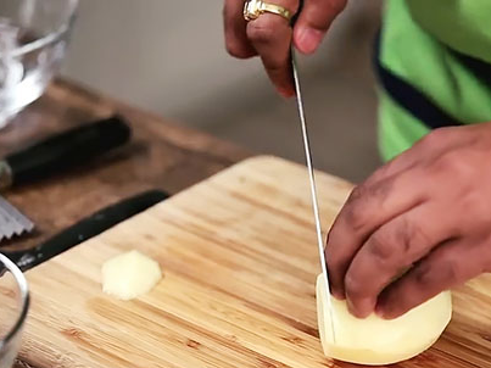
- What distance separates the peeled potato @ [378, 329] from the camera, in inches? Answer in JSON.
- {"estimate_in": 36.9}
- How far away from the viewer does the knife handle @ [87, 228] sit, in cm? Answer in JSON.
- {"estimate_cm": 107.0}
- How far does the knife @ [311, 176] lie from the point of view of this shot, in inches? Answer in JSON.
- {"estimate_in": 39.0}
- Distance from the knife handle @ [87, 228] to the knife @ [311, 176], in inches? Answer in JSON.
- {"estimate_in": 6.4}
